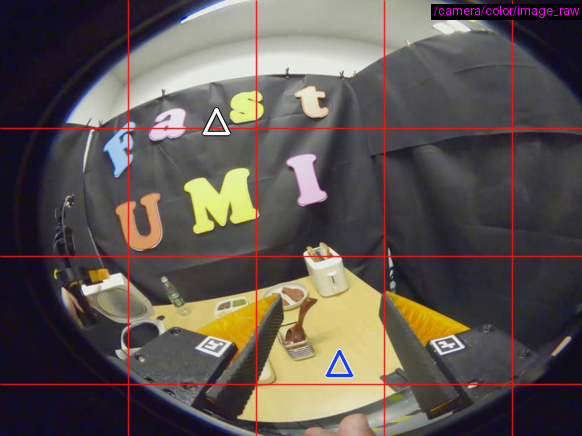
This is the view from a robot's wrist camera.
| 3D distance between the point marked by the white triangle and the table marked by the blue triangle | 135.4 cm |
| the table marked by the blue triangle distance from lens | 35.6 cm |
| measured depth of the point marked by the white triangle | 95.8 cm |
